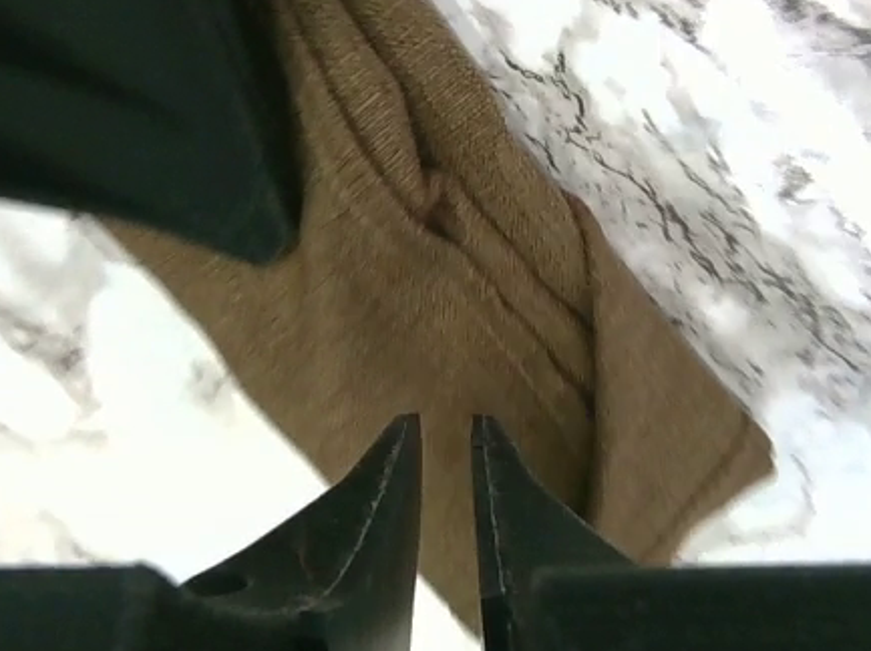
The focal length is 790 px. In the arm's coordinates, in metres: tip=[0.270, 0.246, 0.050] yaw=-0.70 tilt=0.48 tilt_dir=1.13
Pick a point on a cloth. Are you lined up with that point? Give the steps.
Cloth: at (447, 290)
Where the gripper would land: (462, 382)
Gap right in the image ~ -0.003 m
Gap up in the image ~ 0.020 m
Image right, in the arm's axes = (cos(yaw), sin(yaw)) = (cos(-0.70), sin(-0.70)) = (0.765, -0.644)
Image up, in the arm's axes = (-sin(yaw), cos(yaw)) = (0.644, 0.765)
Move = gap right * image right + gap up * image up = -0.003 * (0.765, -0.644) + 0.020 * (0.644, 0.765) = (0.011, 0.017) m
Target = tip + move = (0.270, 0.246) + (0.011, 0.017) = (0.281, 0.263) m
Distance to move = sqrt(0.011**2 + 0.017**2) = 0.02025 m
Lined up (within 0.02 m)? 0.02025 >= 0.02, so no
